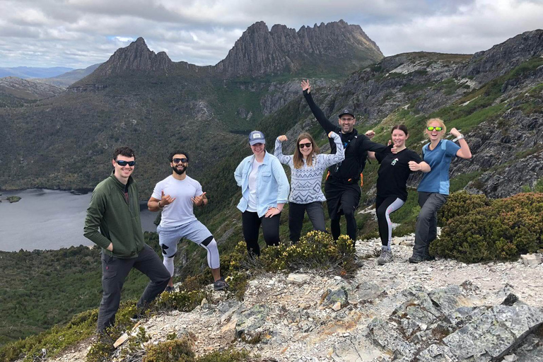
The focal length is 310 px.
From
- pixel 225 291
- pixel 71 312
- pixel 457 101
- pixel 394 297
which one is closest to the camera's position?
pixel 394 297

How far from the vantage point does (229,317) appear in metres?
6.73

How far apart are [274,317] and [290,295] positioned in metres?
0.75

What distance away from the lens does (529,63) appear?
41.6 metres

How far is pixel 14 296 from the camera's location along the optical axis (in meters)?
72.0

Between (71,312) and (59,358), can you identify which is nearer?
(59,358)

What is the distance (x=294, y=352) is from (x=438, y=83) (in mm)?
72116

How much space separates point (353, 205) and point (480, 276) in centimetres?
321

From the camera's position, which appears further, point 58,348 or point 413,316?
point 58,348

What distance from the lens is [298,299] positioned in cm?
670

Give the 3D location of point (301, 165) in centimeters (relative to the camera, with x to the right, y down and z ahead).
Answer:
(79, -42, 818)

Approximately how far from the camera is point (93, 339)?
8.18m

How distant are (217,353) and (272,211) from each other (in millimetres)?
3232

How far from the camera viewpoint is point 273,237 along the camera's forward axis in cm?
791

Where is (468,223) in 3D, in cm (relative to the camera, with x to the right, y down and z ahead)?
(540, 115, 855)

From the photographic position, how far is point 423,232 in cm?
824

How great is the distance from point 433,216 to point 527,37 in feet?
203

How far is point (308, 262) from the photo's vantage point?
7.89 metres

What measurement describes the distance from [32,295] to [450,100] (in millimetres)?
99327

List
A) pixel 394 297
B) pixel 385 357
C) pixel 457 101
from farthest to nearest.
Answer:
pixel 457 101, pixel 394 297, pixel 385 357

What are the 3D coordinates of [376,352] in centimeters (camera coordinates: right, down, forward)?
(165, 270, 491)

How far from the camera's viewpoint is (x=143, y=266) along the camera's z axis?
23.1ft
